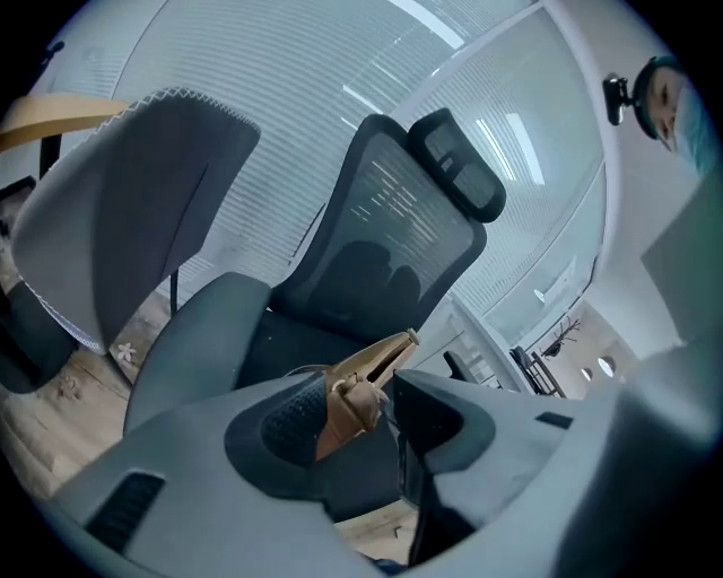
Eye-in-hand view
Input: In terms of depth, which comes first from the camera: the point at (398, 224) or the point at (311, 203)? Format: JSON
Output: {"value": "point at (398, 224)"}
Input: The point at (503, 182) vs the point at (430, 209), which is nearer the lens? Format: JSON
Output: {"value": "point at (430, 209)"}
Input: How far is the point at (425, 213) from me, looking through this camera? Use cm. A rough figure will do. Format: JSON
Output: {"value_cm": 42}
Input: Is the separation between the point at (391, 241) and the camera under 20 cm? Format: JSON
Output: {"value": false}
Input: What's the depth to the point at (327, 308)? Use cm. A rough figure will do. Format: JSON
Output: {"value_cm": 44}
